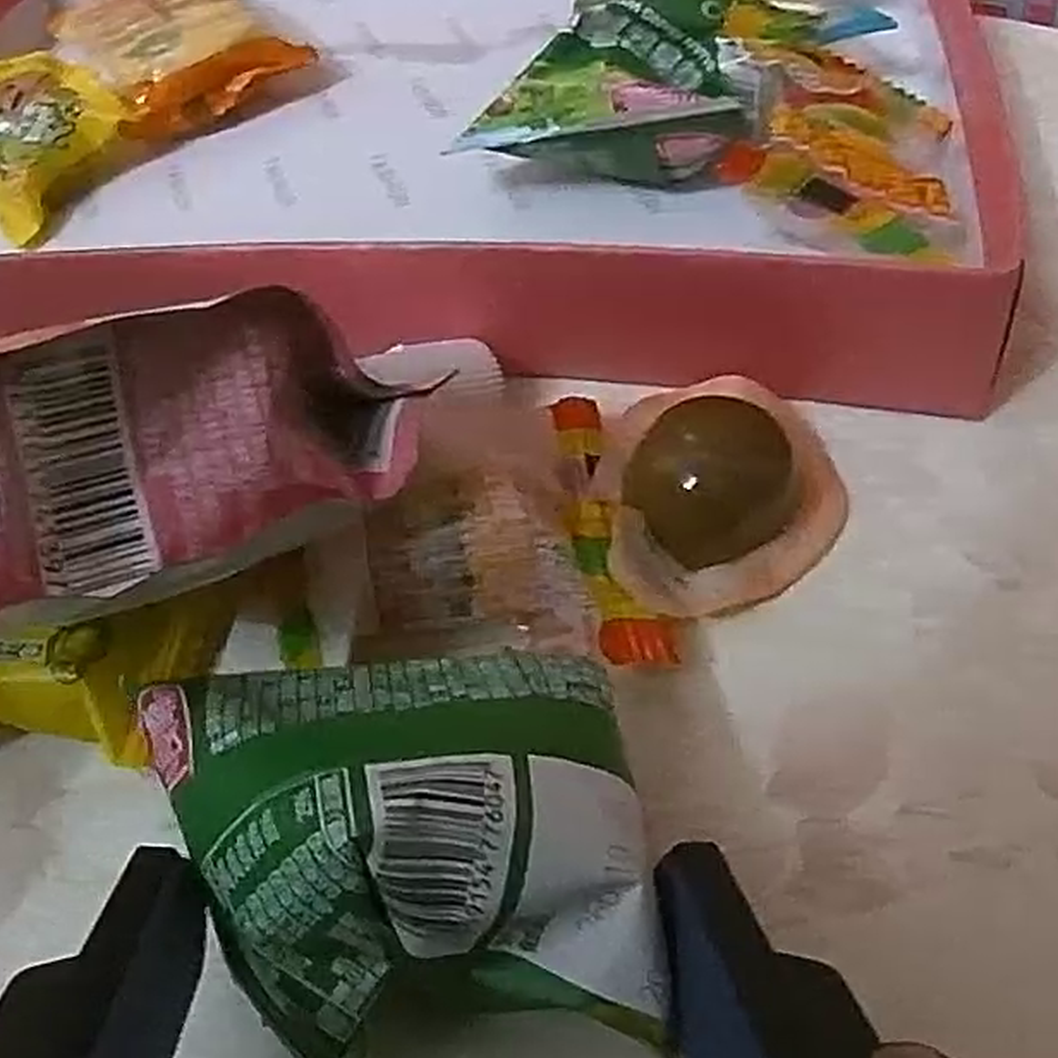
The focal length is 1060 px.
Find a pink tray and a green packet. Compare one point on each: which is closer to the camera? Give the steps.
Pink tray: at (816, 323), depth ≈ 15.0 cm
Green packet: at (387, 820), depth ≈ 10.1 cm
Compare the depths: 10.1 < 15.0
Closer to the camera: green packet
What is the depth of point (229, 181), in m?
0.232
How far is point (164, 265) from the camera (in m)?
0.172
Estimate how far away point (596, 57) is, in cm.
18.5
